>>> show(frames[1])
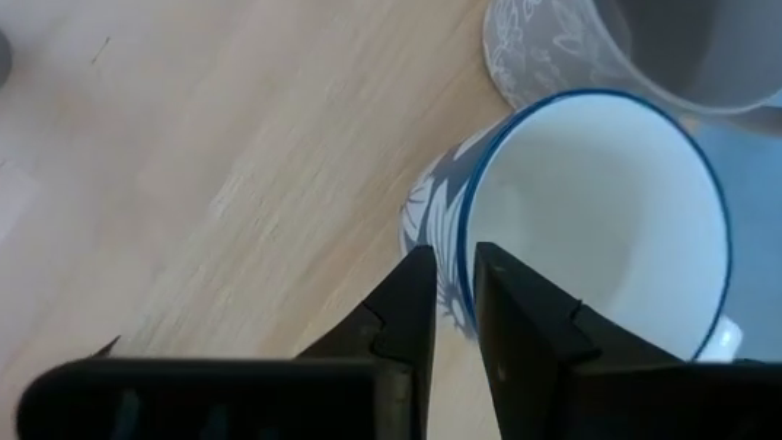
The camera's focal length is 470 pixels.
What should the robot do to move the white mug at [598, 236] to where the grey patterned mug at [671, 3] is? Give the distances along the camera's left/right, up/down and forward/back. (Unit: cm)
right by 5.5 cm, then up by 10.2 cm, then forward by 4.9 cm
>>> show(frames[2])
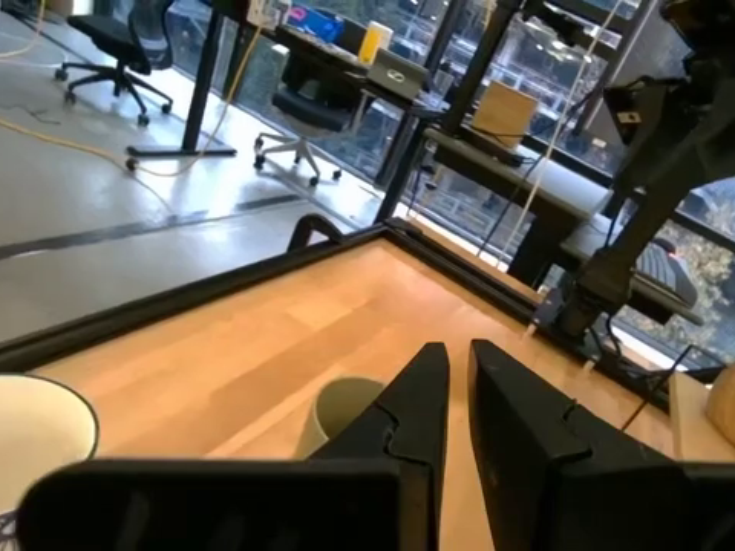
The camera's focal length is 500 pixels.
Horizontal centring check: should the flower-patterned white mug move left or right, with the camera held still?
right
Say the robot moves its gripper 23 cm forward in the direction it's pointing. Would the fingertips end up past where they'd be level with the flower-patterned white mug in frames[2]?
yes
